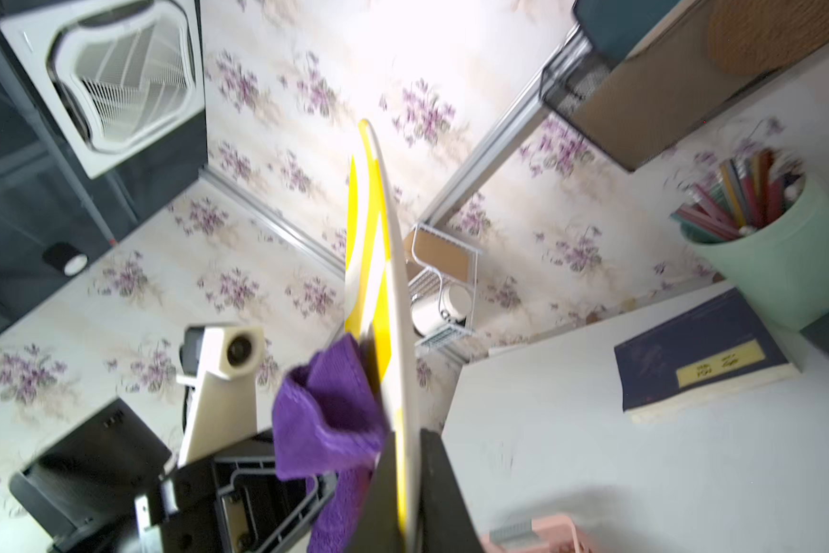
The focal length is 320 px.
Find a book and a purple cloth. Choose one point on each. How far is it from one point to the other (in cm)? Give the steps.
Book: pixel (706, 355), depth ≈ 42.2 cm
Purple cloth: pixel (329, 427), depth ≈ 14.1 cm
Difference across the image ≈ 43.2 cm
Depth difference = 42.2 - 14.1 = 28.1 cm
Distance = √(difference across the image² + depth difference²) = √(43.2² + 28.1²) = 51.5 cm
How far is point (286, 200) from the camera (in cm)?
87.8
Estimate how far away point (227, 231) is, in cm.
88.5
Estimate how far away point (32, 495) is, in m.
0.202
